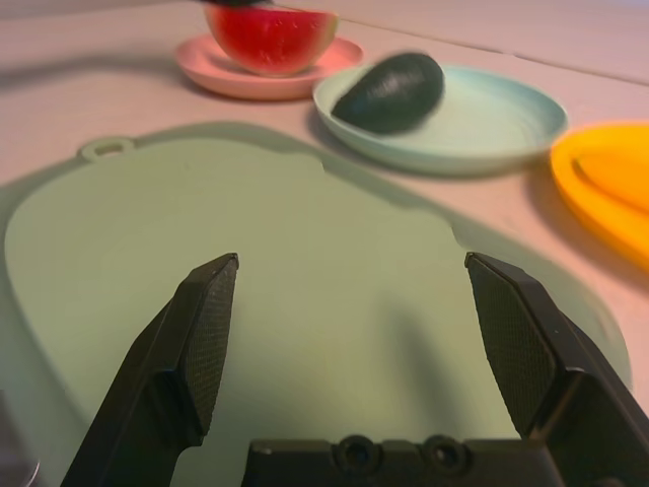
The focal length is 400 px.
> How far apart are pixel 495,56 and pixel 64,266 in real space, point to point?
46.4 centimetres
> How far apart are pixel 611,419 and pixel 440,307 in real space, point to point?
9.5 centimetres
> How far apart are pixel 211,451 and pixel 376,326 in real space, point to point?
7.3 centimetres
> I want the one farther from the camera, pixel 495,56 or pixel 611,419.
Pixel 495,56
